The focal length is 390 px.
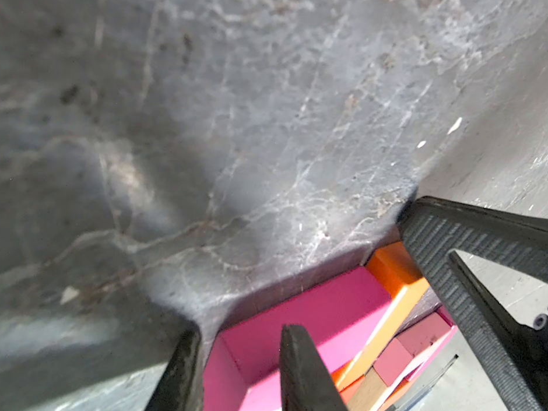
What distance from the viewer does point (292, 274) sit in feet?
0.373

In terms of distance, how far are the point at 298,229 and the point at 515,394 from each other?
0.286ft

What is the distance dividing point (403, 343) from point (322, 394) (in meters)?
0.209

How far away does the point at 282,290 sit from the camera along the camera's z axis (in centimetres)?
11.6

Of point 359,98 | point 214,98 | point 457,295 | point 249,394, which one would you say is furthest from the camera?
point 457,295

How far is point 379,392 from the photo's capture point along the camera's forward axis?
283 mm

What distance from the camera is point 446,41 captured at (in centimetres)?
8.7

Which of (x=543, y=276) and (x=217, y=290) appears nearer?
(x=217, y=290)

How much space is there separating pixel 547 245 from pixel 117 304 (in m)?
0.113

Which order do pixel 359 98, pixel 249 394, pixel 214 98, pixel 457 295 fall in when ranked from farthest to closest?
pixel 457 295 → pixel 249 394 → pixel 359 98 → pixel 214 98

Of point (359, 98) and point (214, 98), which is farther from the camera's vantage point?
point (359, 98)

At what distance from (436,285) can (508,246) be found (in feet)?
0.084

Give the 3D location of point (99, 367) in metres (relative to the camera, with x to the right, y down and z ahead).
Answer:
(-0.036, 0.030, 0.083)

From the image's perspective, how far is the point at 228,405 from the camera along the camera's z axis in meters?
0.107

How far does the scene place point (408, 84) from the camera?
0.088 metres

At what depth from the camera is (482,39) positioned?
9.7cm

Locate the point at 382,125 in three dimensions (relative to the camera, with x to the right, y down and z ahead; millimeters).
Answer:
(25, -18, 93)

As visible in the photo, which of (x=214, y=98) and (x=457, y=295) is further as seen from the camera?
(x=457, y=295)

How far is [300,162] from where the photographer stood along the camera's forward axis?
3.20 inches

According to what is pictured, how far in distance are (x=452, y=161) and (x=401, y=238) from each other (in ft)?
0.098

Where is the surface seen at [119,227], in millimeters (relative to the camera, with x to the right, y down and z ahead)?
(-25, 3, 61)

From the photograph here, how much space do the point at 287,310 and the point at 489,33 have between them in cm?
8.7

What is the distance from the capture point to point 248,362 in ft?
0.343
